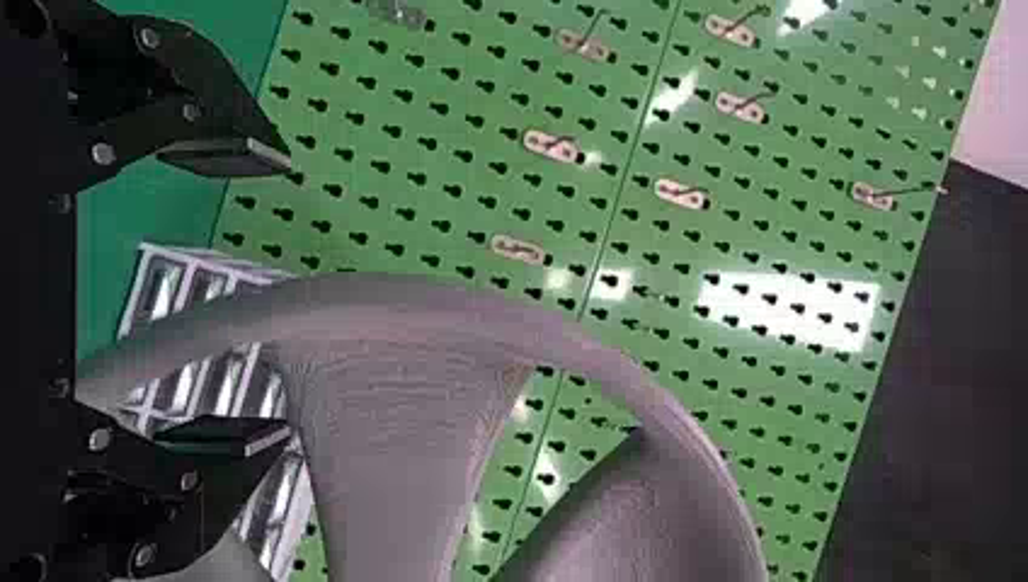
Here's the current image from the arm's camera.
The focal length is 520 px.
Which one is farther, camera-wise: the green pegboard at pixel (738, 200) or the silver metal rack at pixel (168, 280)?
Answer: the green pegboard
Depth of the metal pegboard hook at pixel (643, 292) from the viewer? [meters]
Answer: 0.758m
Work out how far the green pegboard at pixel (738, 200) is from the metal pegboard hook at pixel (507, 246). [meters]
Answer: 0.345m
